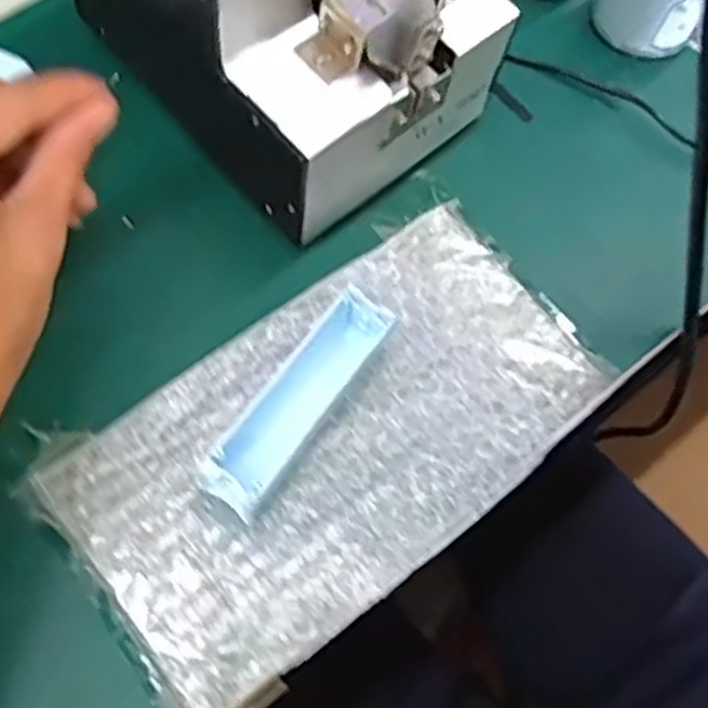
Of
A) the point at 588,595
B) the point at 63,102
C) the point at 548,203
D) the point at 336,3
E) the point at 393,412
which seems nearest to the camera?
the point at 63,102

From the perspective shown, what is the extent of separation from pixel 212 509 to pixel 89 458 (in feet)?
0.185

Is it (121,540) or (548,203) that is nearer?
(121,540)

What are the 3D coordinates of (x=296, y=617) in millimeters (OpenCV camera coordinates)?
(-23, 100, 338)

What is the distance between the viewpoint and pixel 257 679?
0.332 meters

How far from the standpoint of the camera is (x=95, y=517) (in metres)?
0.345

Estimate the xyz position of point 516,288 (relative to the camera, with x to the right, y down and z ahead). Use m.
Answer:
(0.073, -0.032, 0.400)

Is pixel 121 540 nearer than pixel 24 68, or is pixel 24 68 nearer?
pixel 121 540

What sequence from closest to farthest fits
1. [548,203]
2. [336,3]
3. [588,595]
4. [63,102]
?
[63,102] → [336,3] → [548,203] → [588,595]

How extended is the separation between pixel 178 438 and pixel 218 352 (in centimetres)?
4.2

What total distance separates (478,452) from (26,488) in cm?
18.8

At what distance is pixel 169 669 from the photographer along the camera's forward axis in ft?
1.083

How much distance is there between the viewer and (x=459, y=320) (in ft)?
1.290

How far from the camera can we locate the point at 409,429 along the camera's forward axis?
1.219ft

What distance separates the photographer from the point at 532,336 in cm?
39.3

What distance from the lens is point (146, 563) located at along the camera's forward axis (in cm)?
34.2

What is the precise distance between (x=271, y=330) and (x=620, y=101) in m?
0.219

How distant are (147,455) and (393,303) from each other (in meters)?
0.129

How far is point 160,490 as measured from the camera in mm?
352

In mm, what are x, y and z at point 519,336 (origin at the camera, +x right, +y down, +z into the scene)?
(73, -9, 392)

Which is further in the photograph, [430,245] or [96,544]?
[430,245]

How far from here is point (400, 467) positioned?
36.3 cm

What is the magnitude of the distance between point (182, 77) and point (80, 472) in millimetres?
183
